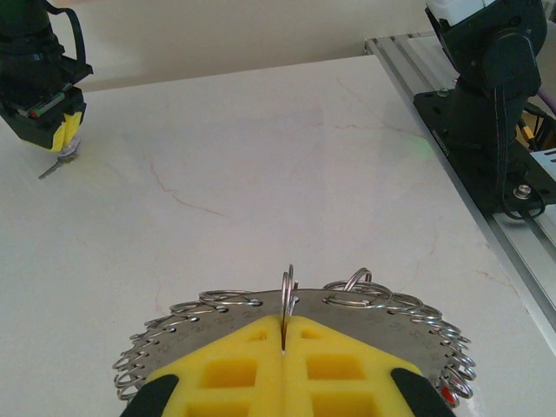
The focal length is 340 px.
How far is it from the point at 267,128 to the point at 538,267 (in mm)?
307

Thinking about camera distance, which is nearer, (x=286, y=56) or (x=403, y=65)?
(x=403, y=65)

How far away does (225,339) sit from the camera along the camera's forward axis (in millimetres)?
77

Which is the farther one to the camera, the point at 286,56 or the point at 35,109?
the point at 286,56

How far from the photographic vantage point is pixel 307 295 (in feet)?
0.365

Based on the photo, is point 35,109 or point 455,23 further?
point 35,109

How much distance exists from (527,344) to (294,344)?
0.218 m

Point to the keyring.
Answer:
(381,324)

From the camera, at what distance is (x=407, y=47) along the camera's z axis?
54.3cm

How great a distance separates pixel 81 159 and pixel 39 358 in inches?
10.15

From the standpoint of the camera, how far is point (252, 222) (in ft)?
1.039

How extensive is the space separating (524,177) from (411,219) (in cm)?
11.2

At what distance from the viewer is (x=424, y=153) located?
1.175 feet

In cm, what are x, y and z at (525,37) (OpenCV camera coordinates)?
(18.0, -12.4, 24.7)

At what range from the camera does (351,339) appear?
0.249 feet

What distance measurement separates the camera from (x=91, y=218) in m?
0.346

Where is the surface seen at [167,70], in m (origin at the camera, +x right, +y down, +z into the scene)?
(-0.199, -0.246, 0.609)

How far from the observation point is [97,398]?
22.2 centimetres
